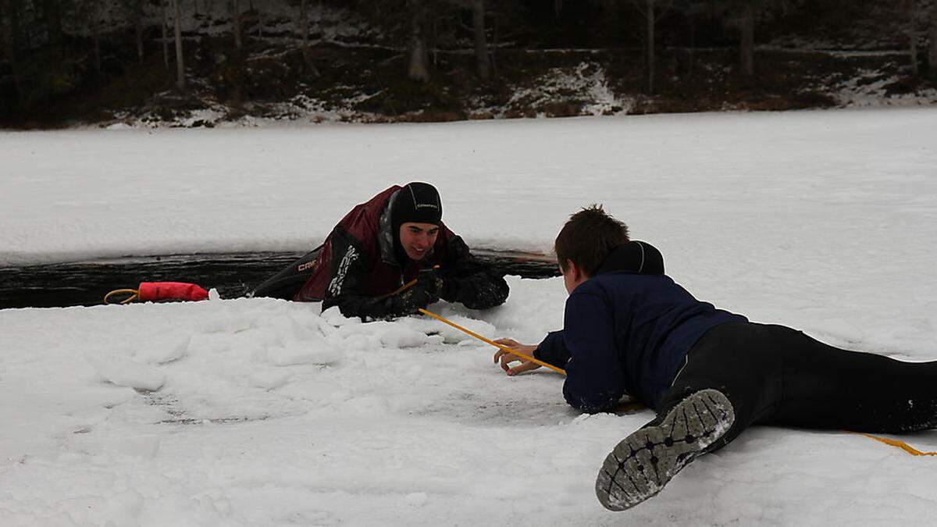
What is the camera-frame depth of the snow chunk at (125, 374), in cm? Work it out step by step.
Opposite edges: (85, 361), (166, 381)
Physical size parallel to the image plane ≈ 35.8 cm
Apparent size = √((166 − 85)² + (381 − 361)²) = 83 px
Focal length ≈ 930 px
Distance from the camera = focal length × physical size ÷ apparent size = 930 × 35.8 ÷ 83 = 401.1 cm
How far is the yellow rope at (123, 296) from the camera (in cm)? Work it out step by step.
Opposite edges: (103, 297), (139, 296)
Physical size parallel to the image plane ≈ 24.6 cm
Apparent size = √((139 − 103)² + (297 − 296)²) = 36 px
Distance from the camera = focal length × physical size ÷ apparent size = 930 × 24.6 ÷ 36 = 635.5 cm
